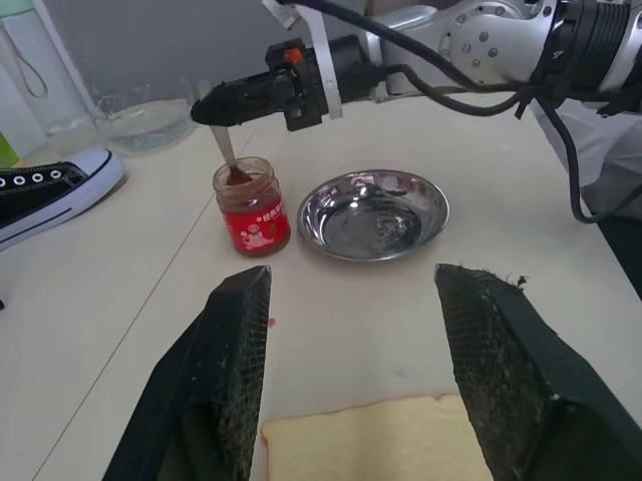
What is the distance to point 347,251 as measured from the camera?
0.360 m

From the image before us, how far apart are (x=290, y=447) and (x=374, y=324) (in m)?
0.110

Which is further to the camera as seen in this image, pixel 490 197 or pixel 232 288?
pixel 490 197

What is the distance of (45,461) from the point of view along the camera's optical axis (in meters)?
0.259

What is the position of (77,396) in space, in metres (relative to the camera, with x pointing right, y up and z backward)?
(-0.185, -0.114, -0.294)

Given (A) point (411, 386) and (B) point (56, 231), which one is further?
(B) point (56, 231)

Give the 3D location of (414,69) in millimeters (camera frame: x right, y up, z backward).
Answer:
(63, 122, -272)

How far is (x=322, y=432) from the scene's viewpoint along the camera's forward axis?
23.4 cm

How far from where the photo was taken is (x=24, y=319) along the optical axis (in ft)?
1.209

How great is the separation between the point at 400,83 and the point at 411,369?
0.659ft

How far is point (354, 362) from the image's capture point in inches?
11.00

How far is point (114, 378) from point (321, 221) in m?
0.223

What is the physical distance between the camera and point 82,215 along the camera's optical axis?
50.0 centimetres

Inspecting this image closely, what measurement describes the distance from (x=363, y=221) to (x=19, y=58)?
523 mm

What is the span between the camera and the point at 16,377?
0.316m

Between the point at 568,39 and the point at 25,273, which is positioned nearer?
the point at 568,39

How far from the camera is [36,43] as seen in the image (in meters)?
0.534

